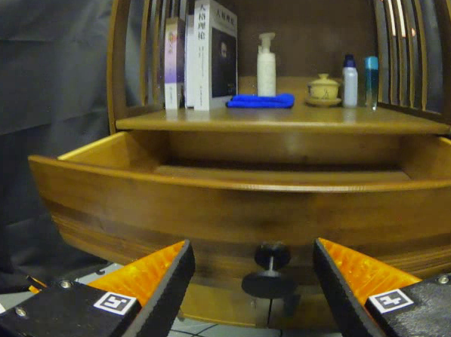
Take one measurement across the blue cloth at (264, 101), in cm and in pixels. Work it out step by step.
True span ≈ 13.8 cm
Edge pixels: (230, 101), (294, 101)
Apparent span = 294 − 230 = 64 px
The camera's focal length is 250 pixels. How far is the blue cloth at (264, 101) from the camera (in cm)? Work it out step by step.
Distance from the camera = focal length × true span ÷ apparent span = 250 × 13.8 ÷ 64 = 53.9 cm
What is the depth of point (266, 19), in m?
0.60
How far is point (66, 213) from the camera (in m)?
0.21
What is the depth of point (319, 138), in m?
0.48
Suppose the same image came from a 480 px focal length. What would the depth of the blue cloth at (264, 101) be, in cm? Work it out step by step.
Distance from the camera = focal length × true span ÷ apparent span = 480 × 13.8 ÷ 64 = 103.5 cm
